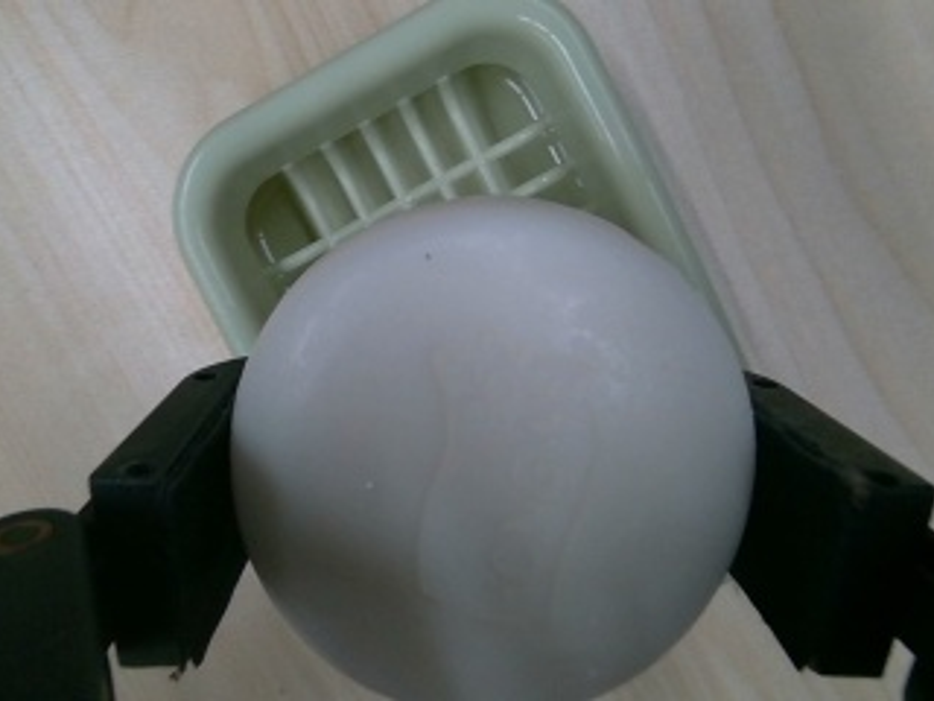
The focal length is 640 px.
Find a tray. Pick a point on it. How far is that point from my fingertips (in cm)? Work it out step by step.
Where the fingertips would meet: pixel (460, 387), depth ~ 11.2 cm
Tray: pixel (232, 176), depth ~ 11.9 cm
Forward = object depth - fingertip depth = 11.9 - 11.2 = 0.7 cm
Right of the fingertips ~ -4.2 cm
Down from the fingertips ~ -3.9 cm
Total distance = sqrt(forward**2 + right**2 + down**2) = sqrt(0.7**2 + (-4.2)**2 + (-3.9)**2) = 5.8 cm
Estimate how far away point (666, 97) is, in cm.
14.1
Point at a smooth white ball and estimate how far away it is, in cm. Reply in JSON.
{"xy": [494, 451], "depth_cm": 6.8}
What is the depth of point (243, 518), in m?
0.079
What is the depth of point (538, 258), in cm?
6.9
